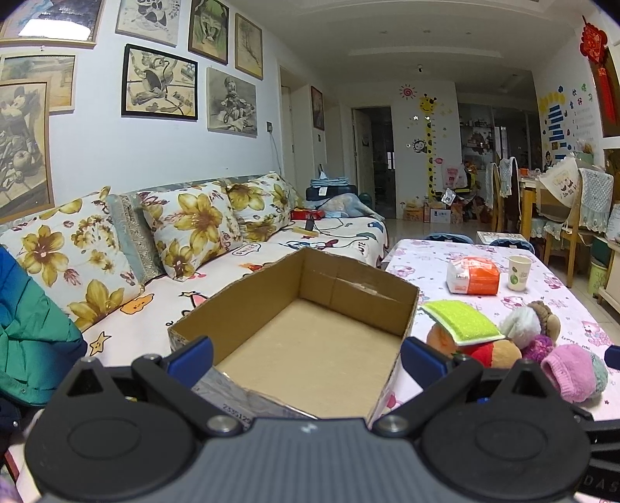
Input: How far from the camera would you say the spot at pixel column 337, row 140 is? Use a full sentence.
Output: The spot at pixel column 337, row 140 appears at a camera distance of 330.6 cm.
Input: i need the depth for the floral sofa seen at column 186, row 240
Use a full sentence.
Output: The estimated depth of the floral sofa seen at column 186, row 240 from the camera is 95.8 cm.
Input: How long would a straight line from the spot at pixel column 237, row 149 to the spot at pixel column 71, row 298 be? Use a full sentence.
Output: The vector from the spot at pixel column 237, row 149 to the spot at pixel column 71, row 298 has a length of 138.8 cm.
